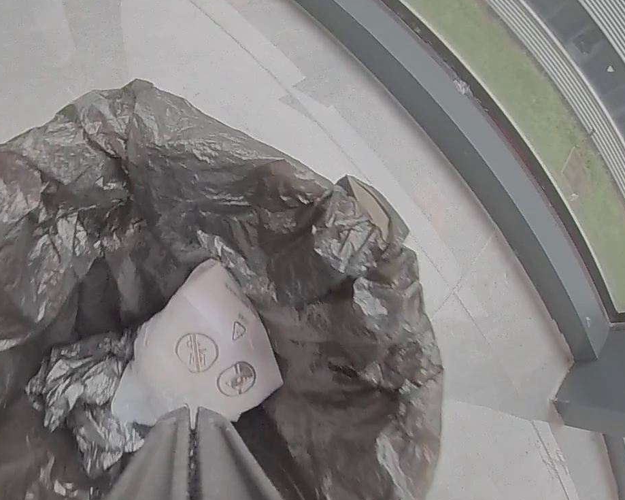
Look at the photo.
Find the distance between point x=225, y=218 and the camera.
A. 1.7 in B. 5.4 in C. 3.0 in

B.

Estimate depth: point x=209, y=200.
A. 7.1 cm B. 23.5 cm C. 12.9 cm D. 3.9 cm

C.

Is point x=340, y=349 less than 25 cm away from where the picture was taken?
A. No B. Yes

B.

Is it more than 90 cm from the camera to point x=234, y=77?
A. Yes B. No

B.

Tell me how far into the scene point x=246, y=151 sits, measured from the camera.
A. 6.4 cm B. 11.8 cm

B.

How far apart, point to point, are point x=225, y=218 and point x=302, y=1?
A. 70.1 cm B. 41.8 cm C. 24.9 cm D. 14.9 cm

B.

